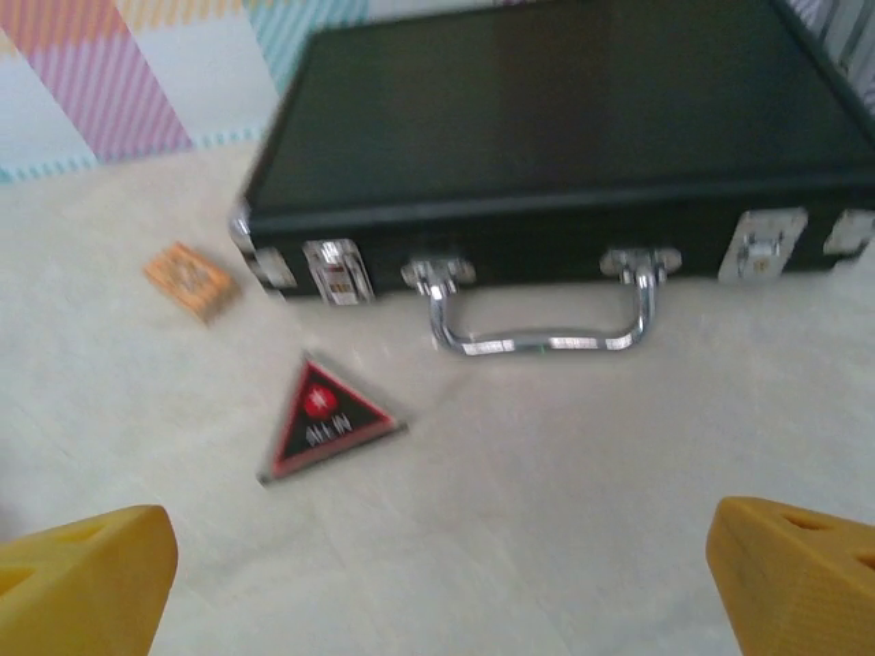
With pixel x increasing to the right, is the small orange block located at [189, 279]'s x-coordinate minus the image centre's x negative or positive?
negative
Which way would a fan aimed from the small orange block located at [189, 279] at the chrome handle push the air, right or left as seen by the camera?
right
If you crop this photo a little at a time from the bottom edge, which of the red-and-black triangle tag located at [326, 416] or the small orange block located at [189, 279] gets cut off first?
the red-and-black triangle tag
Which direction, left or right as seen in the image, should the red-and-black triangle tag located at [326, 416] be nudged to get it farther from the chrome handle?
left
